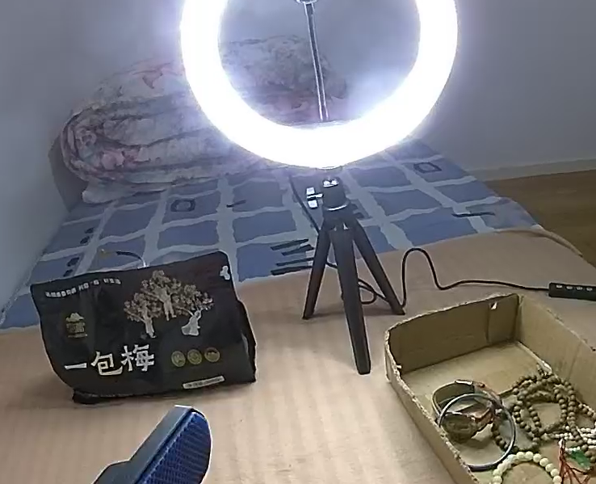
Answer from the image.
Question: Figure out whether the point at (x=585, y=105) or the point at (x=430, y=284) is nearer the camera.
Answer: point at (x=430, y=284)

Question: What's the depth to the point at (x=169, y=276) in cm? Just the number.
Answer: 49.8

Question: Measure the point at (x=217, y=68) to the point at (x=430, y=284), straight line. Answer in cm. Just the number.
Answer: 40.2

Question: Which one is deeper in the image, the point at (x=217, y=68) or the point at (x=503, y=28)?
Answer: point at (x=503, y=28)

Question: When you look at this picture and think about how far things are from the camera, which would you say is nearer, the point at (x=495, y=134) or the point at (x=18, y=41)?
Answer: point at (x=18, y=41)

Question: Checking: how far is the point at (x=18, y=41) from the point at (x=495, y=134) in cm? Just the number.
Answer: 171.1

